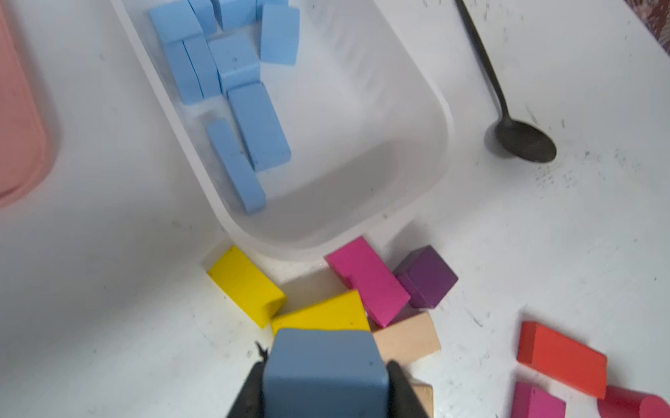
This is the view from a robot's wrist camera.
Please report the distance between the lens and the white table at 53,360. 20.1 centimeters
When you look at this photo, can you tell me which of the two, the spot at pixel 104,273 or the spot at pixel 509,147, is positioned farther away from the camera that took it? The spot at pixel 509,147
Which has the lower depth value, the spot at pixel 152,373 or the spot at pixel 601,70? The spot at pixel 152,373
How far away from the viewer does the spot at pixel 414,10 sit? 32.8 centimeters
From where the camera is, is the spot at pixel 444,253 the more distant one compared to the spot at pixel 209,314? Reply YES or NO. YES
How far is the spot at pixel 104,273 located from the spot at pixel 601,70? 49.0 centimeters
